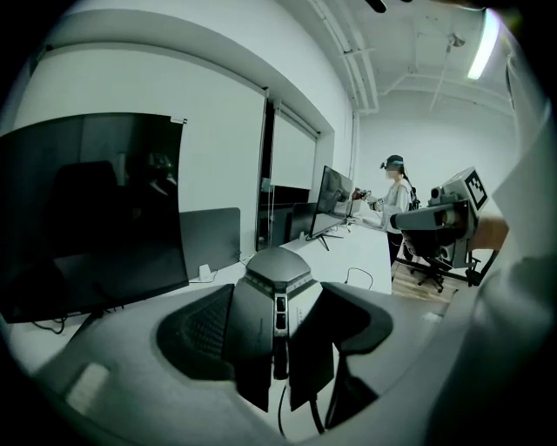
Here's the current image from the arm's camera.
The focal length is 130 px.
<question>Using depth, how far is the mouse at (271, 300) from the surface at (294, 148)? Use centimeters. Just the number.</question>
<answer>123.3</answer>
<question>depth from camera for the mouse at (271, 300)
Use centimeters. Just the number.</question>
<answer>7.1</answer>
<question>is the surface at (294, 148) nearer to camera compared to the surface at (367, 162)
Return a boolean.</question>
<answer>True</answer>
